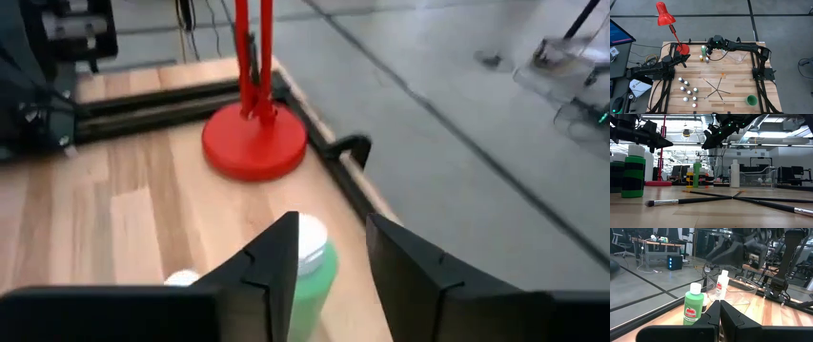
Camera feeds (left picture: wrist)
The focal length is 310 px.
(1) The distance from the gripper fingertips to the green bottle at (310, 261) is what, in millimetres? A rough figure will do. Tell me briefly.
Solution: Measured from the fingertips, the green bottle at (310, 261) is 74 mm away.
